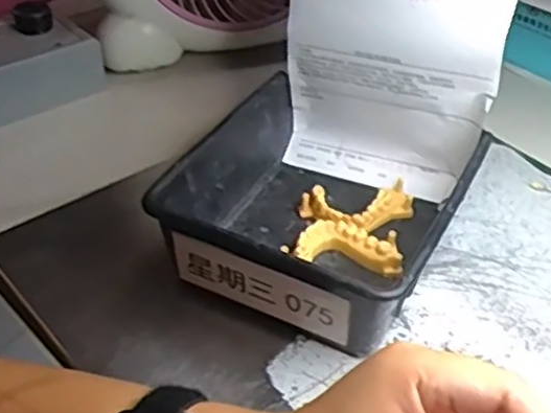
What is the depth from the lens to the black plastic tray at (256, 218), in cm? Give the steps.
Edge pixels: (164, 172), (417, 283)
Actual size across the view ≈ 17.8 cm
Apparent size = √((417 - 164)² + (283 - 172)²) = 276 px
Focal length ≈ 730 px
Distance = focal length · actual size / apparent size = 730 · 17.8 / 276 = 47.1 cm
